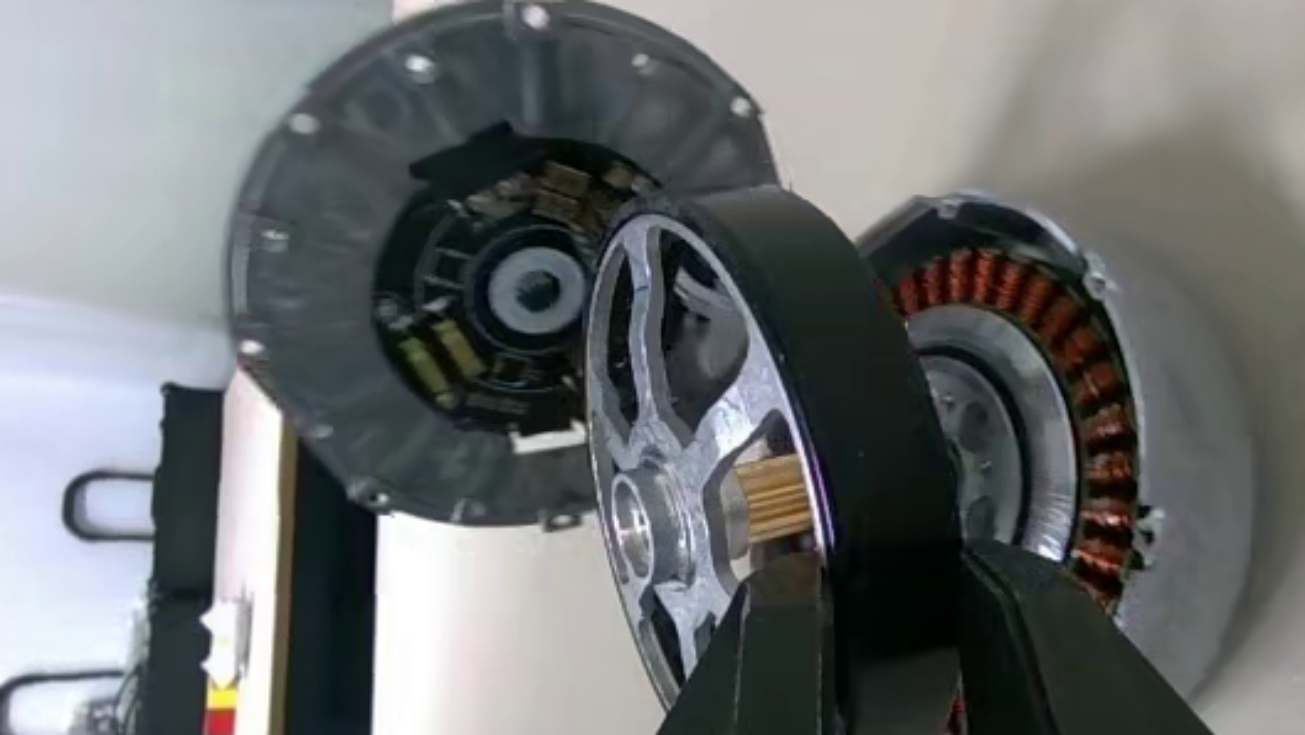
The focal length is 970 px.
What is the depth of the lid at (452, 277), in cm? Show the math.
Real span ≈ 7.9 cm
Edges: (338, 478), (606, 9)
Span in the image = √((606 - 338)² + (478 - 9)²) = 540 px
Depth = focal length × real span / span in the image = 970 × 7.9 / 540 = 14.2 cm
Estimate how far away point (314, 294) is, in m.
0.133
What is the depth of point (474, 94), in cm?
12.7
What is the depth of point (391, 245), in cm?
13.5
